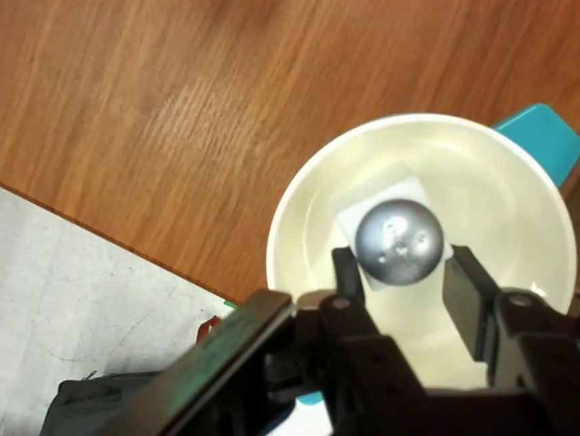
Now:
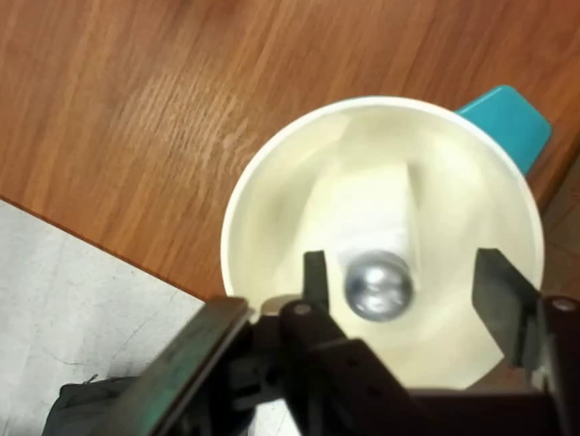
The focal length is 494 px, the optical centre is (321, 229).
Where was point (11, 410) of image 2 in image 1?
[7, 407]
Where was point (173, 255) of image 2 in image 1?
[204, 257]
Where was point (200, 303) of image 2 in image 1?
[198, 300]
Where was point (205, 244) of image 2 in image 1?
[236, 248]
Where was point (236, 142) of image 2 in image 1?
[268, 149]
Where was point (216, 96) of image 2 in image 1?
[249, 104]
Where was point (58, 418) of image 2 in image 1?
[58, 414]
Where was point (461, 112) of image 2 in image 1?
[498, 128]
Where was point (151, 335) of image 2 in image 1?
[149, 331]
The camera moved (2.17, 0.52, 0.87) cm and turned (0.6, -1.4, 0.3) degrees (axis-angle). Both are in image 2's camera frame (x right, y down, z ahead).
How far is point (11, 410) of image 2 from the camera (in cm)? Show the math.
Same point in image 1: (7, 407)
Lens distortion: small
With the camera's turn undone = (7, 407) rotated by (-0.6, 1.4, -0.3) degrees = (23, 412)
Disparity in x = 23 - 11 = 12 px
Pixels from centre = 23 - 321 = -298 px
Depth = (focal length × move right - pixels from centre × move ahead) / disparity = (494 × 2.17 - (-298) × 0.87) / 12 = (1071.98 - (-259.26)) / 12 = 1331.24 / 12 = 110.9 cm
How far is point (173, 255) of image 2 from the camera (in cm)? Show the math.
Same point in image 1: (204, 257)
Lens distortion: small
With the camera's turn undone = (204, 257) rotated by (-0.6, 1.4, -0.3) degrees = (217, 263)
Disparity in x = 217 - 173 = 44 px
Pixels from centre = 217 - 321 = -104 px
Depth = (focal length × move right - pixels from centre × move ahead) / disparity = (494 × 2.17 - (-104) × 0.87) / 44 = (1071.98 - (-90.48)) / 44 = 1162.46 / 44 = 26.4 cm
